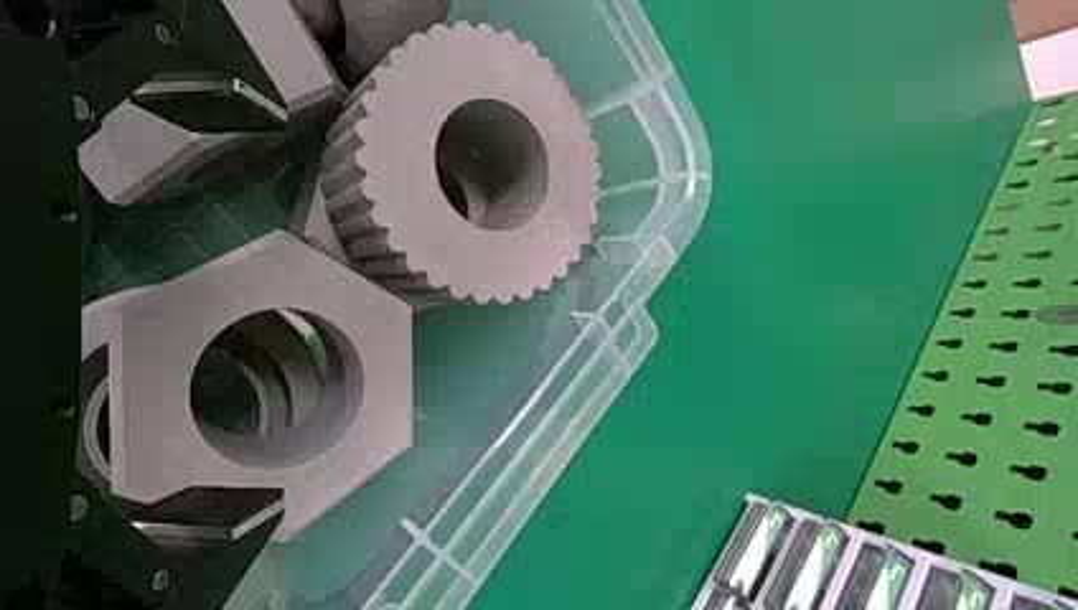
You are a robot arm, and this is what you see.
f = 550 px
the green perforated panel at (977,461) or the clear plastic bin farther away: green perforated panel
